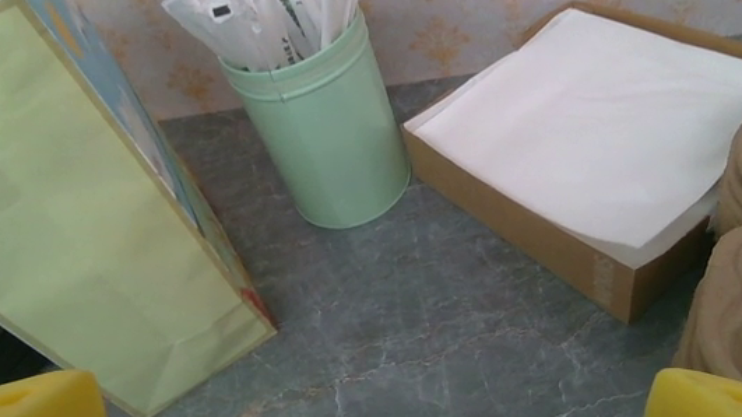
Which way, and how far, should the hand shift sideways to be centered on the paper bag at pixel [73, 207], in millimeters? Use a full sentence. The left-right offset of the paper bag at pixel [73, 207] with respect to the end effector is 148 mm left.
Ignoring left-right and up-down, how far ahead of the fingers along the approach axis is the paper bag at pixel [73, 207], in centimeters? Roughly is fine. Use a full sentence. Looking down the gripper's axis, the fingertips are behind the paper bag at pixel [73, 207] by 17 cm.
